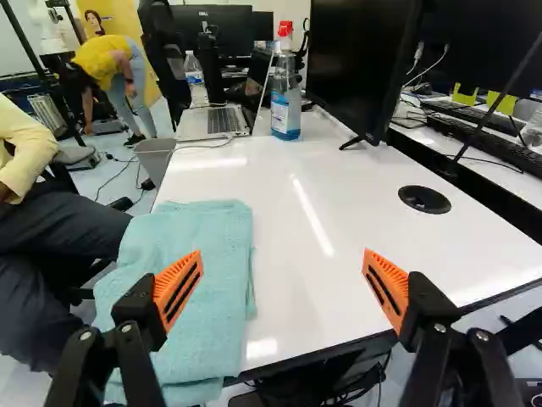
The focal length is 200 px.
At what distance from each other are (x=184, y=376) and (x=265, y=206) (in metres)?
0.251

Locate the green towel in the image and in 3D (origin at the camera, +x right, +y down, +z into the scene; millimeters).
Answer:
[218,292], at (-69, 91, 226)

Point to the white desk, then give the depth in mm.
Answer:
[314, 298], 233 mm

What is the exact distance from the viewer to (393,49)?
1.251ft

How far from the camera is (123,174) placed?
6.501 feet

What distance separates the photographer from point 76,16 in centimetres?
288.9

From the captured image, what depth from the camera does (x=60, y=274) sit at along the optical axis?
610 millimetres

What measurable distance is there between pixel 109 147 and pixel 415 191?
3.246 metres

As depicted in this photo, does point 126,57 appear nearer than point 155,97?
Yes

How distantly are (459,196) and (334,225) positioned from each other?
271 millimetres

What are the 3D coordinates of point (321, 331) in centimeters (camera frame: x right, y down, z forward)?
(4.3, 12.3, 20.6)

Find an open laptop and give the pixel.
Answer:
[212, 121]

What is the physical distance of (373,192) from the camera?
15.61 inches

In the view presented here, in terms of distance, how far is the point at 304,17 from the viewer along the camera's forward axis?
4.057m

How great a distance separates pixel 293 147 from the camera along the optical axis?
0.558 m

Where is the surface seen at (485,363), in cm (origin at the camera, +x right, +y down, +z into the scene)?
(9.1, 6.7, 8.5)

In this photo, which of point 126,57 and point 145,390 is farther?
point 126,57

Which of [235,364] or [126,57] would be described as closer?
[235,364]

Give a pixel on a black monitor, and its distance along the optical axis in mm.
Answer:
[360,72], 489 mm

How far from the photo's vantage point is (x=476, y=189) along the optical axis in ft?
1.426

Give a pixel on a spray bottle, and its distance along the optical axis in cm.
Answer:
(286, 97), 53.1 cm

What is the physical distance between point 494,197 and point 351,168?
28.9 centimetres

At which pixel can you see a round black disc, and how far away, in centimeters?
(424, 198), 37.8 centimeters
